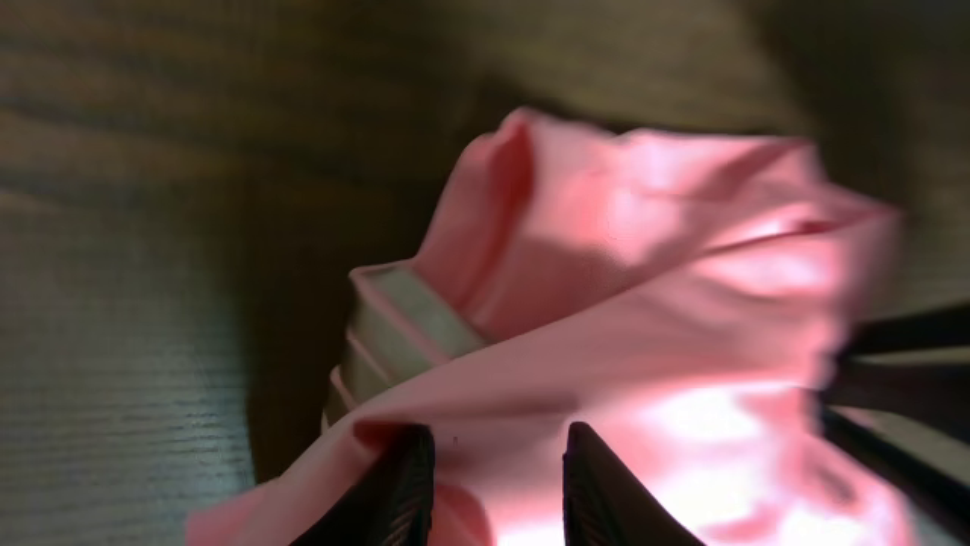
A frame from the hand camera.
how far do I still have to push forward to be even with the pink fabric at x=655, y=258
7.6cm.
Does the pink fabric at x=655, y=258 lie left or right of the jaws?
Right.
